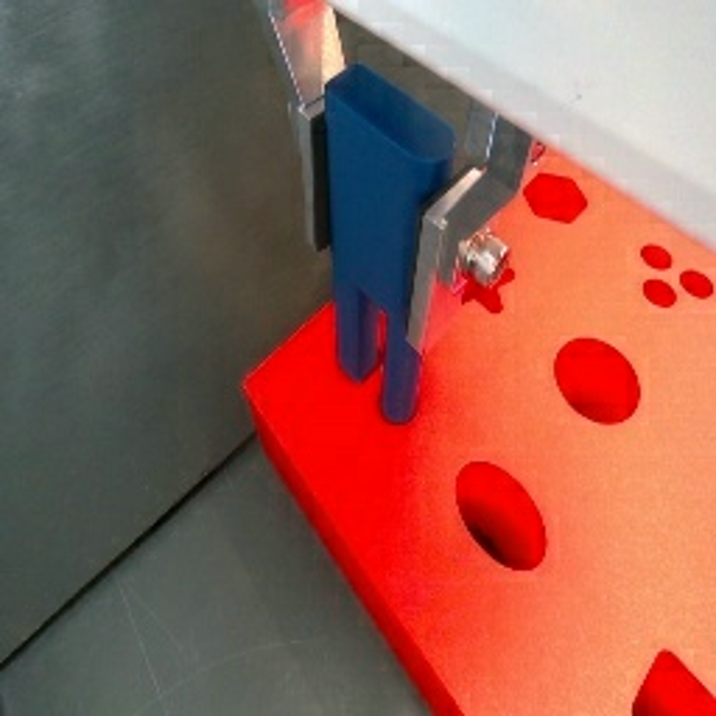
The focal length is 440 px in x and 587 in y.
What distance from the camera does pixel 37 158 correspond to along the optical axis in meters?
0.188

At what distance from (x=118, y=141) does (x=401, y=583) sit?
0.191m

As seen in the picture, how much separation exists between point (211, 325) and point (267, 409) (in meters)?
0.054

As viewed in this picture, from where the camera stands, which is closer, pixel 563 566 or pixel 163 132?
pixel 563 566

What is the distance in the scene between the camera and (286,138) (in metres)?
0.237

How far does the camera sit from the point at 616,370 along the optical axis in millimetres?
201

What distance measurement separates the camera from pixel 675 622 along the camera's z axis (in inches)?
5.76

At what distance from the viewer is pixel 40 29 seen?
0.613 feet

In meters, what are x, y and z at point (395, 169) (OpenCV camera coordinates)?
(0.012, -0.037, 0.113)

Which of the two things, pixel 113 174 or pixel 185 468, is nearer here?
pixel 113 174

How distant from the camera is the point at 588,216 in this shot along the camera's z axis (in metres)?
0.240

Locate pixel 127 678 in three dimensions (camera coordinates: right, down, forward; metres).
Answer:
(-0.099, 0.106, 0.193)

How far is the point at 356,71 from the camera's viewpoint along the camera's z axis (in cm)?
12.4

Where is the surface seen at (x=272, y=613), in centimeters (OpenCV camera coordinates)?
(-3.6, 8.8, 20.2)

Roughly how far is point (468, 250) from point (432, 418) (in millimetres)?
89

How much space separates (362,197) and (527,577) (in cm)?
11.5

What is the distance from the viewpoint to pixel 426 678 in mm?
160

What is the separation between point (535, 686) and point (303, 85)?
15.7 centimetres

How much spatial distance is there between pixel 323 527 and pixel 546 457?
9.7cm

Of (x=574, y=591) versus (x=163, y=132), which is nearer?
(x=574, y=591)

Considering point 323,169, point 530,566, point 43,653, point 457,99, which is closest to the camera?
point 323,169

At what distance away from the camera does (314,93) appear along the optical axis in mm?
126

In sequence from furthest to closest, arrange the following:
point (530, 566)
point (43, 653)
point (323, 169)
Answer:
point (43, 653), point (530, 566), point (323, 169)
